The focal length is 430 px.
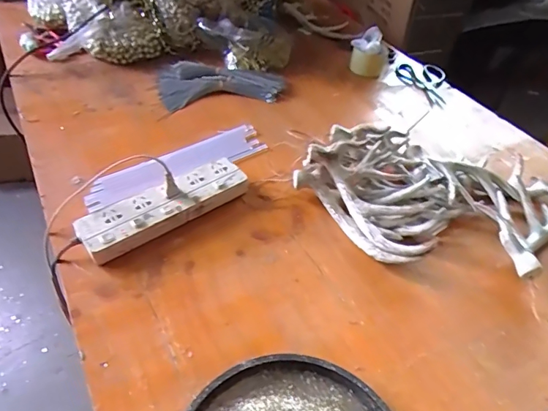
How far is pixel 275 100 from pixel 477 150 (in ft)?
1.414

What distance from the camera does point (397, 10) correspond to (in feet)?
4.747

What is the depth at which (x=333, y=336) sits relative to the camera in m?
0.520

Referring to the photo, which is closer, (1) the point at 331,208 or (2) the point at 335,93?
(1) the point at 331,208

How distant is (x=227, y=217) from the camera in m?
0.659

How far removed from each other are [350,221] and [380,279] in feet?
0.339

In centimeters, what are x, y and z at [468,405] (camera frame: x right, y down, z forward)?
(21.9, 22.5, 48.1)

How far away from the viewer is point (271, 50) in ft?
3.359

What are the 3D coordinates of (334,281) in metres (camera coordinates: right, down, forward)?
(0.083, 0.104, 0.582)

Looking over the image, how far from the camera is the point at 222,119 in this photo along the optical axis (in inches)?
34.12

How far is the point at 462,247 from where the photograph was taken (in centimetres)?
64.7

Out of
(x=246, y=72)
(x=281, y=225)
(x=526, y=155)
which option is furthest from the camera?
(x=246, y=72)

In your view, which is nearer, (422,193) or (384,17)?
(422,193)

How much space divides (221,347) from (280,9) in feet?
3.411

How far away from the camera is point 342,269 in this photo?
599 millimetres

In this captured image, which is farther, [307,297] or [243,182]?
[243,182]

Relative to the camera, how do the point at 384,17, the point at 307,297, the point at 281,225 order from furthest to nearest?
the point at 384,17
the point at 281,225
the point at 307,297

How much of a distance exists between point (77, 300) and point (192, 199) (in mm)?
203

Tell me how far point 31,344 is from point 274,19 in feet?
3.512

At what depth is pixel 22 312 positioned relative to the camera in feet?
3.854

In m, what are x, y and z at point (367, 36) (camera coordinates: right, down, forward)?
(0.233, -0.421, 1.065)

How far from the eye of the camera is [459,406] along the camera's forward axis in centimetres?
47.9

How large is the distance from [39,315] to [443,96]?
119.3 cm
